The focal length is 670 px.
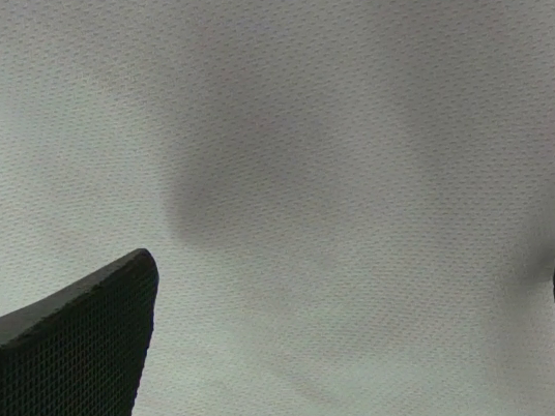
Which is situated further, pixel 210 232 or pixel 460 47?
pixel 210 232

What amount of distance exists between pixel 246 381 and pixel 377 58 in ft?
0.357

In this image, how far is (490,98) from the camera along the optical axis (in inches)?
4.96

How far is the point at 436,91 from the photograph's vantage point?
0.128 meters

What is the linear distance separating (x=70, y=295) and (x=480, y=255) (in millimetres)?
86

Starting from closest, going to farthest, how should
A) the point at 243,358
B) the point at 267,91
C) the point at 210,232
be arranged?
1. the point at 267,91
2. the point at 210,232
3. the point at 243,358

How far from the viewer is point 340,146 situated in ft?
0.466

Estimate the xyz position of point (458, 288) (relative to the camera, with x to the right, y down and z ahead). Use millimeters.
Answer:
(43, 19, 156)

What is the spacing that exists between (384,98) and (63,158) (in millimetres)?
79

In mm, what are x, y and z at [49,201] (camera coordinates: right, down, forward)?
(-56, -2, 174)

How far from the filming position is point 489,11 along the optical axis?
116 millimetres

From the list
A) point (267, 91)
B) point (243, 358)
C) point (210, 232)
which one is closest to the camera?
point (267, 91)

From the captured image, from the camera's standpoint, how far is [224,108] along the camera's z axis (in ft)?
0.472

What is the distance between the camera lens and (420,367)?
0.176 metres

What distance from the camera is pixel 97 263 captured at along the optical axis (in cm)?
18.3

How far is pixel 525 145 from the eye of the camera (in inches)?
5.10

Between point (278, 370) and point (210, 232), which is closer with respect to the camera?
point (210, 232)

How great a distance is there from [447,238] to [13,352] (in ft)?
0.303

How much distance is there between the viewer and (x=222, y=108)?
0.144 m

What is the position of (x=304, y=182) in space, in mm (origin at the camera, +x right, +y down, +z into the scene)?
(7, -6, 150)

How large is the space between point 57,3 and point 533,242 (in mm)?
113

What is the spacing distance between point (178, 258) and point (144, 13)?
0.211ft

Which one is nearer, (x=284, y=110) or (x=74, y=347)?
(x=74, y=347)
